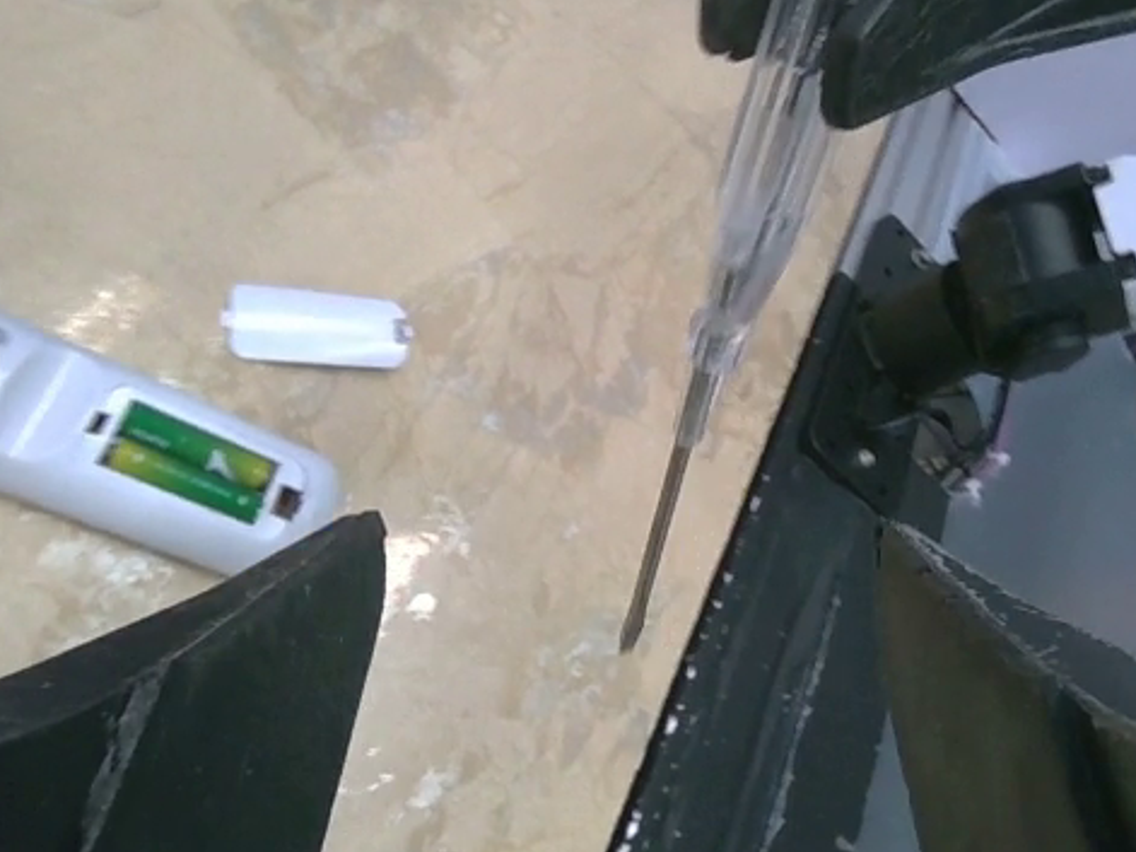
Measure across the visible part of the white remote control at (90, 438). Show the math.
Physical size ~ 4.3 cm
Opposite edges: (58, 512), (123, 367)
Size in pixels = sqrt((123 - 58)**2 + (512 - 367)**2) = 159 px
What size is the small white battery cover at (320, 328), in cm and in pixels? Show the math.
Physical size ~ 6.3 cm
Opposite edges: (222, 320), (410, 336)
Size in pixels = sqrt((410 - 222)**2 + (336 - 320)**2) = 189 px
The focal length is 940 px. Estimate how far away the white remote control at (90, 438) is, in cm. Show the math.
Distance = focal length * physical size / size in pixels = 940 * 4.3 / 159 = 25.4 cm
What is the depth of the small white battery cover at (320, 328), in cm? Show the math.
Distance = focal length * physical size / size in pixels = 940 * 6.3 / 189 = 31.3 cm
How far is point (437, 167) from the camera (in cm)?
39.2
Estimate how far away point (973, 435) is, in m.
0.568
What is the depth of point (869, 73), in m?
0.101
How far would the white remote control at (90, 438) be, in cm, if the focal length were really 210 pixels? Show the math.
Distance = focal length * physical size / size in pixels = 210 * 4.3 / 159 = 5.7 cm
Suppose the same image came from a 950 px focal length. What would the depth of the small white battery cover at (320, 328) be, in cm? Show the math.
Distance = focal length * physical size / size in pixels = 950 * 6.3 / 189 = 31.7 cm
